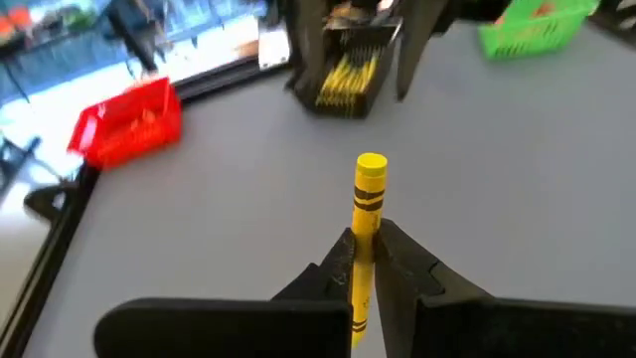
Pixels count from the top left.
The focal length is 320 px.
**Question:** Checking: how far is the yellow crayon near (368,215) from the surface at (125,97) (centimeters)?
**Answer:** 55.5

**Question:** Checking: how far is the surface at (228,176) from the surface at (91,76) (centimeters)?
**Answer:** 342.7

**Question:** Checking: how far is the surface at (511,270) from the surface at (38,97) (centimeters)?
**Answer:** 401.4

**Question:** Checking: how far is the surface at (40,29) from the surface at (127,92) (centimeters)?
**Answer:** 150.2

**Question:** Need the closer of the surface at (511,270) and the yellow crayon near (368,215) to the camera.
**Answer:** yellow crayon near (368,215)

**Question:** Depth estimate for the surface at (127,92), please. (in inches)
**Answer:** 20.2

